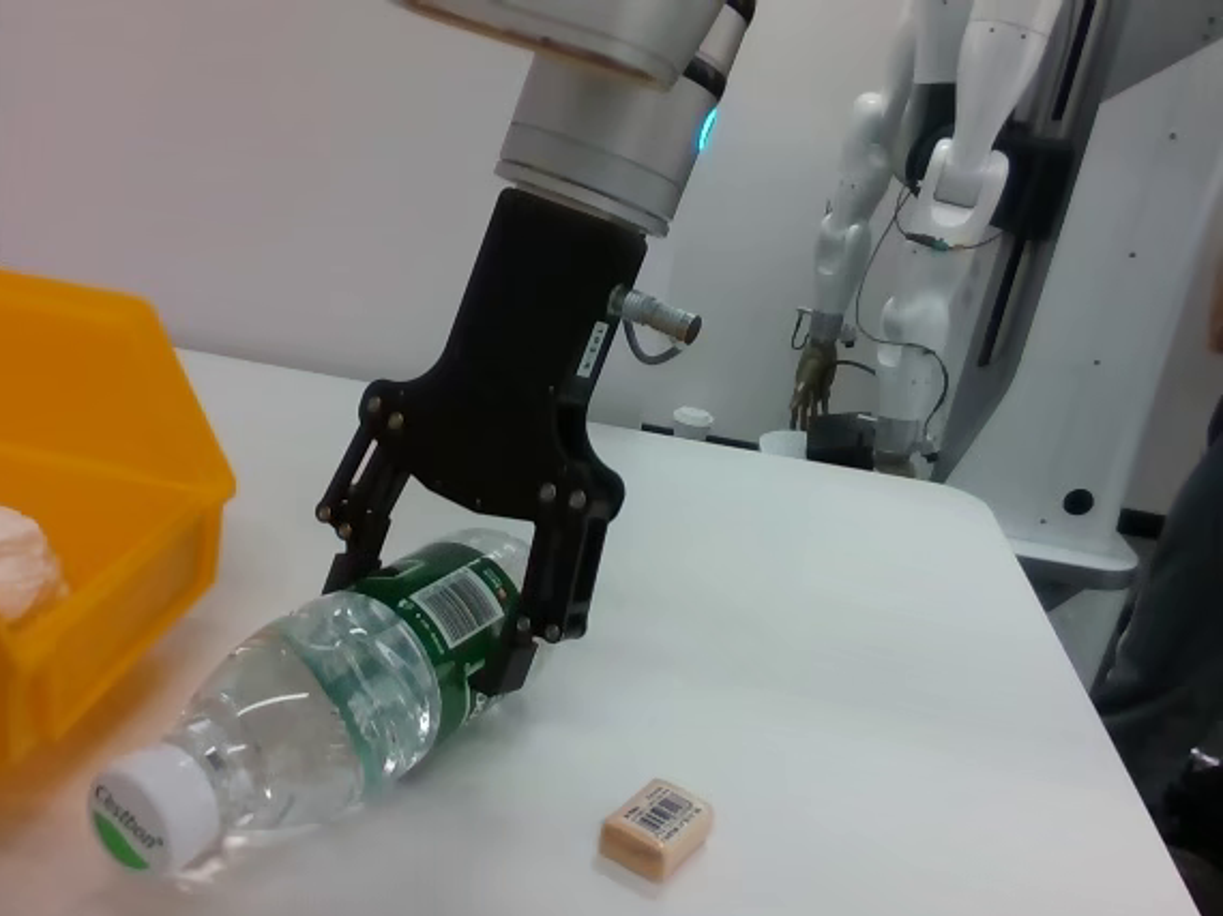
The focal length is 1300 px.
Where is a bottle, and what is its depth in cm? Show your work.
Location: (344, 711)
Endpoints: (268, 623), (375, 794)
Size in pixels = √((375 − 268)² + (794 − 623)²) = 202 px
Actual size ≈ 5.9 cm
Depth = focal length × actual size ÷ size in pixels = 1300 × 5.9 ÷ 202 = 38.0 cm
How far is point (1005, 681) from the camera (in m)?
0.533
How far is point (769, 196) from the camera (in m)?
2.487
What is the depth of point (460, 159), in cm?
72.7
